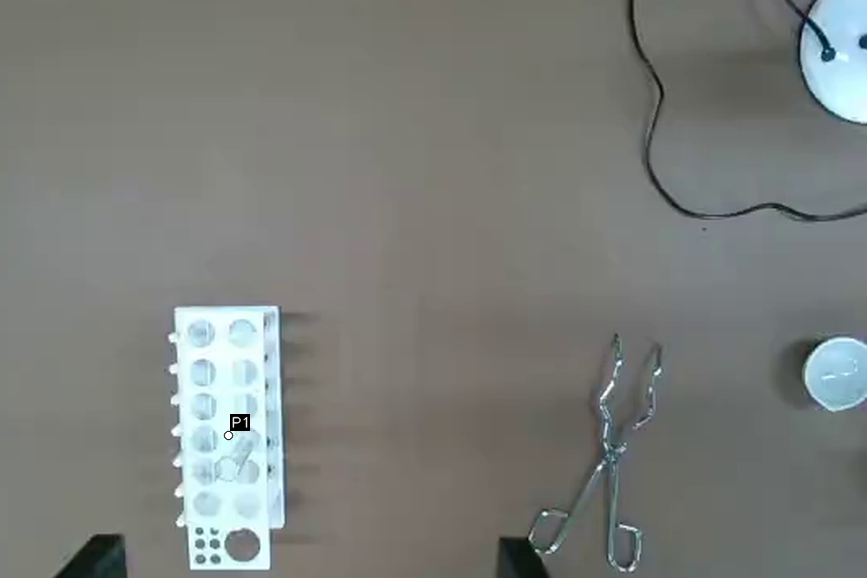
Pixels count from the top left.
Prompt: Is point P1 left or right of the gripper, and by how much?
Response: Left 0.099 meters.

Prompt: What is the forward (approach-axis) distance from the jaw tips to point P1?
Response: 0.363 meters.

